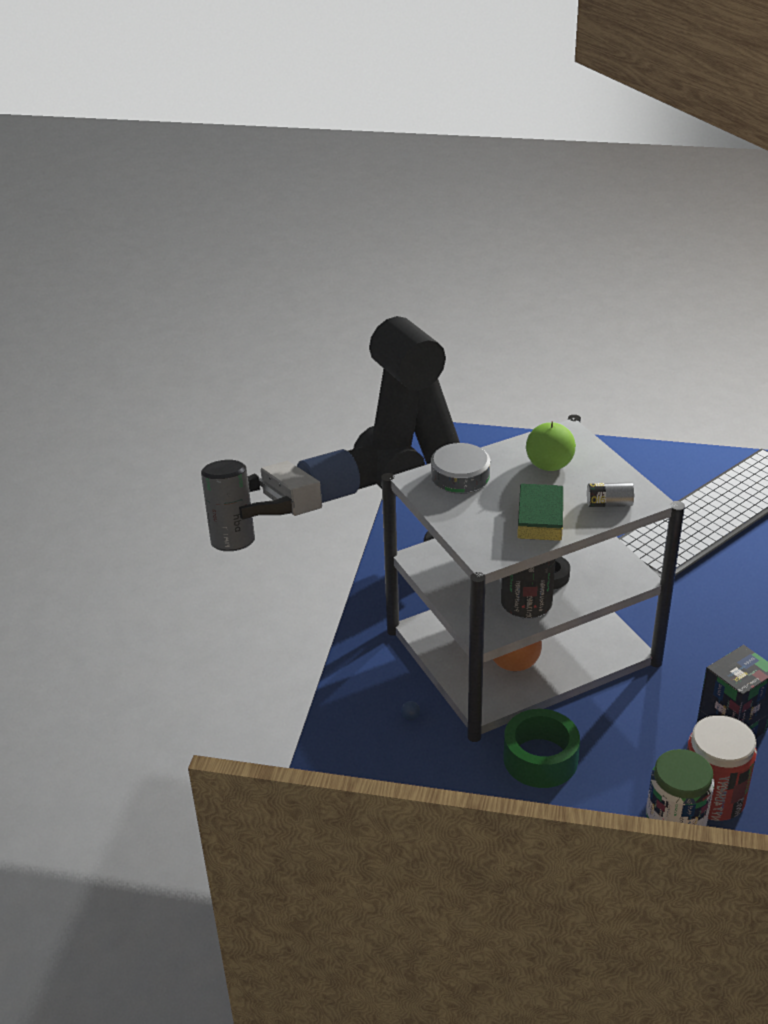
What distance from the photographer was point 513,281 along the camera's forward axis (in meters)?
4.861

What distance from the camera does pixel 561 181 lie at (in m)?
5.620

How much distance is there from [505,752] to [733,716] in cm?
31.9

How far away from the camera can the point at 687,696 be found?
6.182 ft

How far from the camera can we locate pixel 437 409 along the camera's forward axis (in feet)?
6.325

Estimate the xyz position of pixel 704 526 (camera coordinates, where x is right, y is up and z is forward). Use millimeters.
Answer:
(555, -25, 2186)

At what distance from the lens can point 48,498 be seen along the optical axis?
381.0 centimetres

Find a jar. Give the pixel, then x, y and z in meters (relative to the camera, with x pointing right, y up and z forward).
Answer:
[680,788], at (0.371, -0.346, 1.582)

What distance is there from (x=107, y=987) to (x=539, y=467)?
1.432 m

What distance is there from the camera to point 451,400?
4.189 meters

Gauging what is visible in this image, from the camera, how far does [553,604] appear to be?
5.961 feet

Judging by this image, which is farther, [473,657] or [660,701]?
[660,701]

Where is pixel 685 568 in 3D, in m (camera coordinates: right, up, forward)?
(0.502, -0.094, 2.101)

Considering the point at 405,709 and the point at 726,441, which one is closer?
the point at 405,709

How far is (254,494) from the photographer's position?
12.458ft

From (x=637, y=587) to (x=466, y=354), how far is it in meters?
2.670

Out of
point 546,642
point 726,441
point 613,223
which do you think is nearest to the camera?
point 546,642

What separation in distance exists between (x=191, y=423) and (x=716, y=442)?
1.678 m
